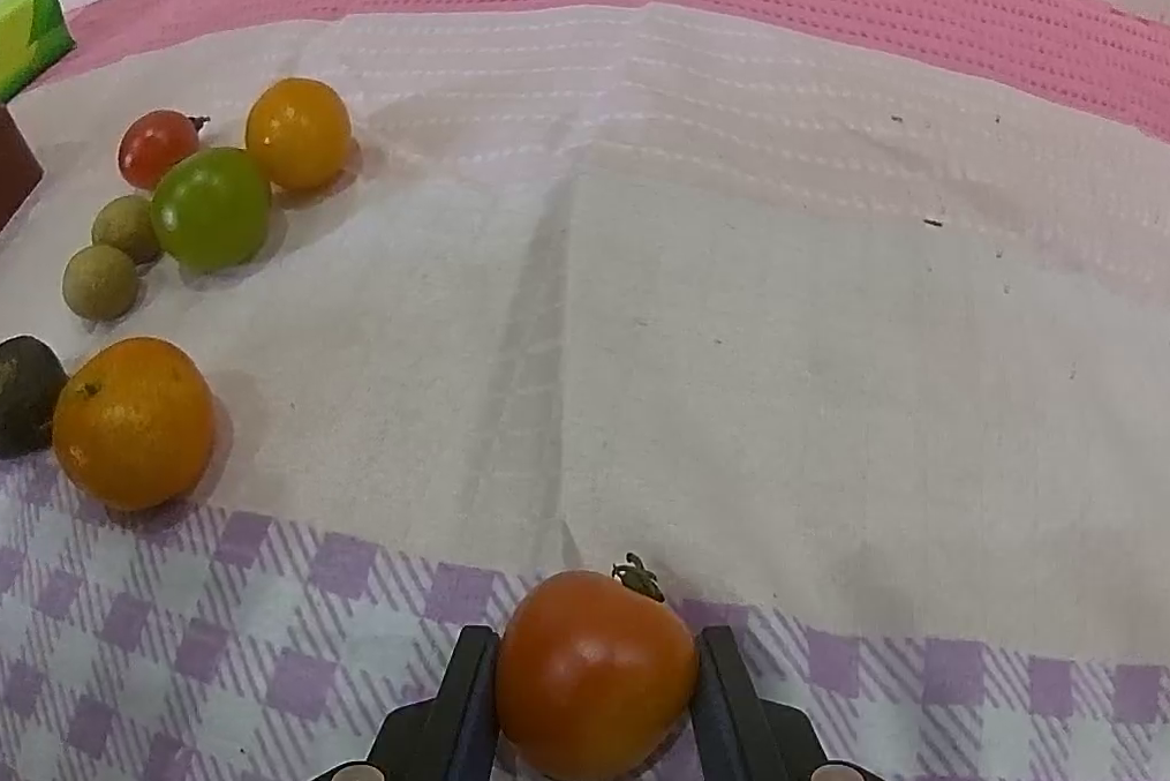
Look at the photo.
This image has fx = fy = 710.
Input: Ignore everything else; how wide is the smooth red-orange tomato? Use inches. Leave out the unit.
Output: 1.3
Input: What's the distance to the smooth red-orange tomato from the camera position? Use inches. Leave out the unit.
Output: 4.0
